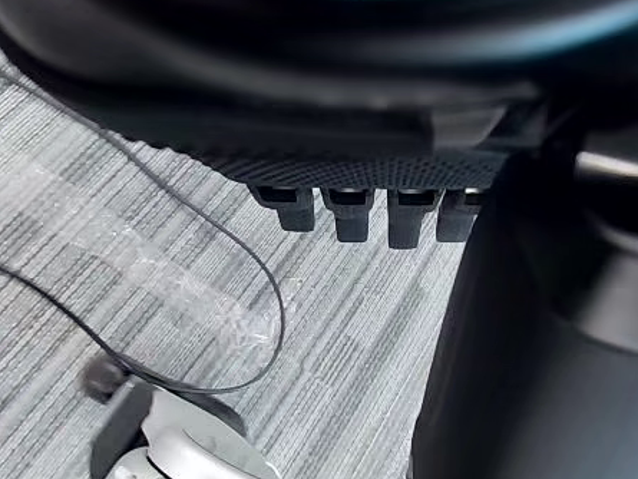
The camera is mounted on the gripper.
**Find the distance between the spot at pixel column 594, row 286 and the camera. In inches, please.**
~1.5 in

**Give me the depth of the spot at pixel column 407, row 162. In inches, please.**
~2.5 in

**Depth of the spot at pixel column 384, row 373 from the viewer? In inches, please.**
~25.6 in

